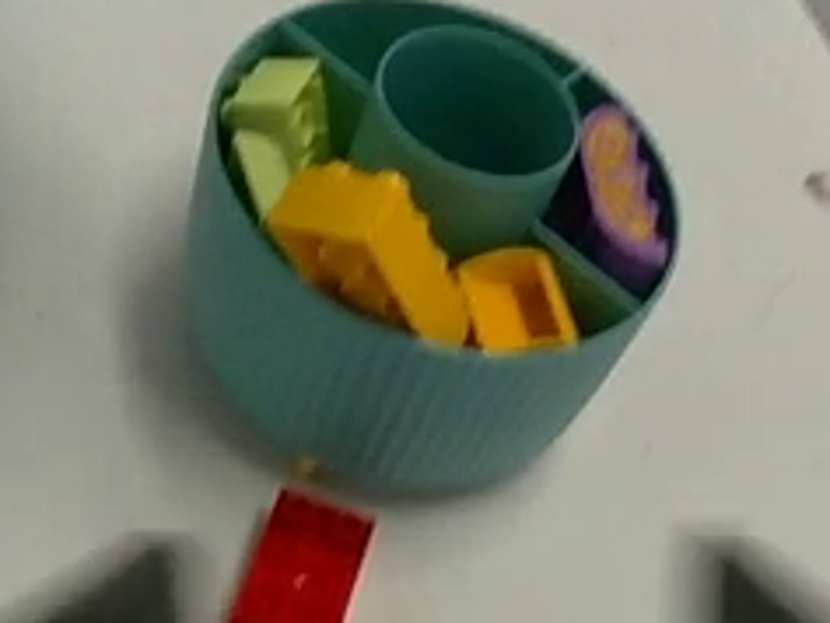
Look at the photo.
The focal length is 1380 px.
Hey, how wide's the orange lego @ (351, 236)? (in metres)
The orange lego @ (351, 236): about 0.050 metres.
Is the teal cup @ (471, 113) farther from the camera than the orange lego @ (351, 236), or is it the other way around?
The teal cup.
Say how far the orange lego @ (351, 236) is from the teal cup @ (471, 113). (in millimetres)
Somewhere around 105 millimetres.
